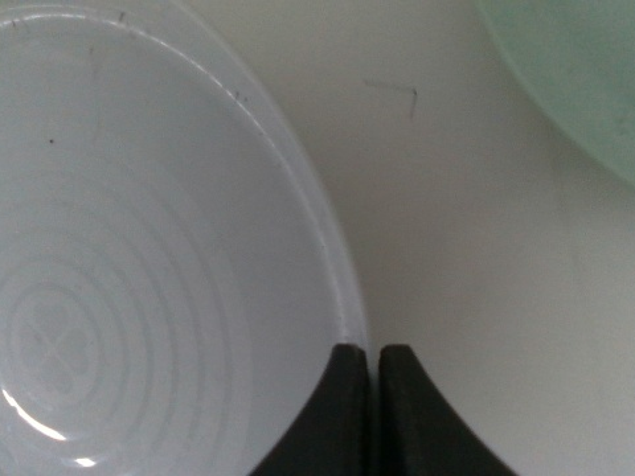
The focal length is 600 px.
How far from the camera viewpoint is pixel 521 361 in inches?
6.14

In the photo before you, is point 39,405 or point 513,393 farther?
point 39,405

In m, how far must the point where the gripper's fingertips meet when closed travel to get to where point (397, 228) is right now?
0.06

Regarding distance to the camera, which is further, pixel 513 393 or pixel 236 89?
pixel 236 89

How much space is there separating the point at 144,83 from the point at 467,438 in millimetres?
125

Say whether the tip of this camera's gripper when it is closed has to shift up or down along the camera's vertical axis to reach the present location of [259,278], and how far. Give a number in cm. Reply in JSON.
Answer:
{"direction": "up", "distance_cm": 2.1}

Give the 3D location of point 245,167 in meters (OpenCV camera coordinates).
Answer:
(-0.019, -0.019, 0.159)

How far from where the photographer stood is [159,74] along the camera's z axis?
0.16 m

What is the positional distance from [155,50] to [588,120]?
11.2 centimetres

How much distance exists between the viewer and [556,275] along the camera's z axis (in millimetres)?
151

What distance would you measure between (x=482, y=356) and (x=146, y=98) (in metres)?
0.11

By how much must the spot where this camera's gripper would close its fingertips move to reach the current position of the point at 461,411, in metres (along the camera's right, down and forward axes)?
(0.029, 0.016, 0.045)

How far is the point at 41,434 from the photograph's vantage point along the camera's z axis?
18.0cm

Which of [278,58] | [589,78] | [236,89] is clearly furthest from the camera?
[236,89]

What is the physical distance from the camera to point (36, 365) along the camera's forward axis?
17.9 centimetres

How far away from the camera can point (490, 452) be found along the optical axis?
79mm

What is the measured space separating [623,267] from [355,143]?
0.07 meters

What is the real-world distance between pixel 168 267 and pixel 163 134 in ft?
0.12

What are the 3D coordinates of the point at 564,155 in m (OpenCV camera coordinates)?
(0.061, -0.020, 0.147)

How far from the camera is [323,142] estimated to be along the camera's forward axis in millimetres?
161

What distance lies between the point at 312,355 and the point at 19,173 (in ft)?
0.32

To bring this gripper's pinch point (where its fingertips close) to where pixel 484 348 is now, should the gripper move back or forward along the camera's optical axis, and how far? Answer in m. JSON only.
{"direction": "forward", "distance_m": 0.040}

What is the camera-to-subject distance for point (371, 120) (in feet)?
0.51

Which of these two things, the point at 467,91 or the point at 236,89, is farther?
the point at 236,89

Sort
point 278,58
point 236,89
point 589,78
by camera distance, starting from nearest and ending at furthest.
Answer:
point 589,78 < point 278,58 < point 236,89

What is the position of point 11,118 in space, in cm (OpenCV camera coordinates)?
(-8.6, -3.3, 17.1)

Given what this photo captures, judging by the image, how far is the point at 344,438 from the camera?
0.08 metres
